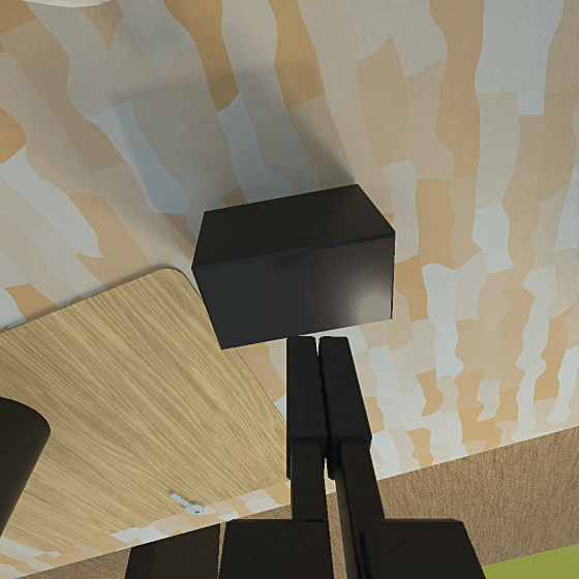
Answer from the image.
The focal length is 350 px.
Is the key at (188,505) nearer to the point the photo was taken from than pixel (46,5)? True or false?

False.

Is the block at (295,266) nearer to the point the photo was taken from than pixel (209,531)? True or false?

True.

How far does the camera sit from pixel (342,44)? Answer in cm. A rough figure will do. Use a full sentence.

Pixel (342,44) sits 14 cm from the camera.

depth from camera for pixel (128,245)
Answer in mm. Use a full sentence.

The range from the camera to pixel (128,245) is 181 mm.

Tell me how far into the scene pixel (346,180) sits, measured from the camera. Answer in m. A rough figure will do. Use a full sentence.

In this image, the depth of pixel (346,180) is roughly 0.17 m.

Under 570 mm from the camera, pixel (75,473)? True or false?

True.

